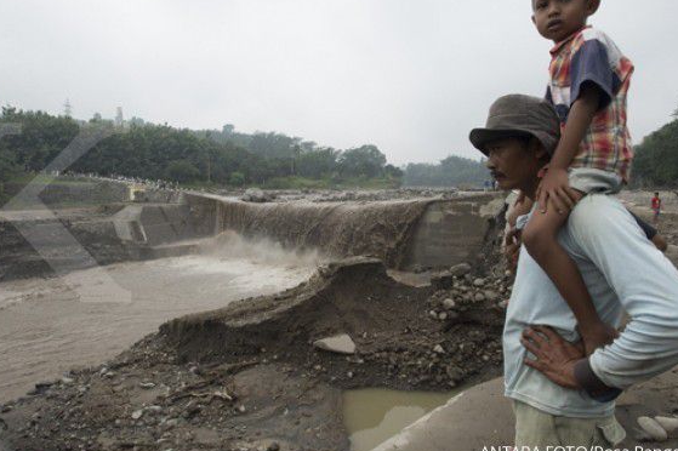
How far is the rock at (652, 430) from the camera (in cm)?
249.0
